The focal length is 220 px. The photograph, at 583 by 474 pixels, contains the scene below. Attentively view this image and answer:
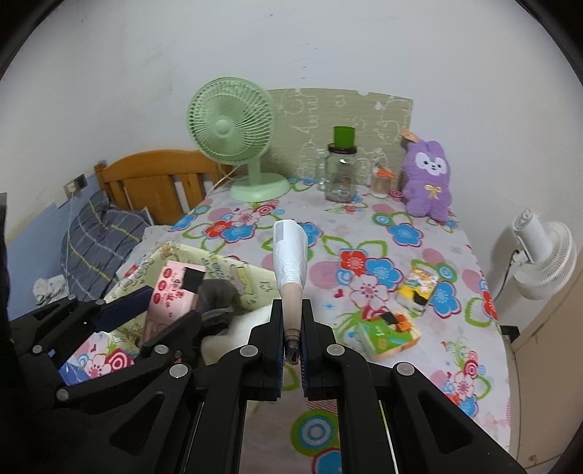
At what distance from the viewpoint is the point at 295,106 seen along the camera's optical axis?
1.798 feet

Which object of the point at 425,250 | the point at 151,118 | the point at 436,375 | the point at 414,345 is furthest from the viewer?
the point at 151,118

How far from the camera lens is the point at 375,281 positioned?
34.1 cm

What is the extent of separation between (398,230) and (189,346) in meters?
0.455

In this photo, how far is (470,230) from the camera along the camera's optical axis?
584 mm

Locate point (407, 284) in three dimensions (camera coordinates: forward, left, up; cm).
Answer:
(29.8, -17.5, -5.1)

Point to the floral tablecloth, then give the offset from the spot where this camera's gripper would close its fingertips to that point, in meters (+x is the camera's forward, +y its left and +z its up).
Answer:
[365,226], offset (0.333, -0.161, 0.086)

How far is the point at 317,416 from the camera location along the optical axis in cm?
19.3

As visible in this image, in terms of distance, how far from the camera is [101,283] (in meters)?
0.654

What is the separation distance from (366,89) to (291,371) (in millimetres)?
644

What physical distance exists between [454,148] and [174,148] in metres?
0.970

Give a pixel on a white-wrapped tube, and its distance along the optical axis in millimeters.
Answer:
[289,255], 126 millimeters

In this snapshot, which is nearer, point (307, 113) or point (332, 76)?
point (332, 76)

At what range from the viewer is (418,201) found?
468mm

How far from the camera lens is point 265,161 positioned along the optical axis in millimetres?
686

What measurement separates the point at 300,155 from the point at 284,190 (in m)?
0.139

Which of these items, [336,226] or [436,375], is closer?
[436,375]

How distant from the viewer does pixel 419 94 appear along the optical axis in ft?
1.364

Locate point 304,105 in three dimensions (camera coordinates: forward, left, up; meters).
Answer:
(0.540, -0.041, 0.409)
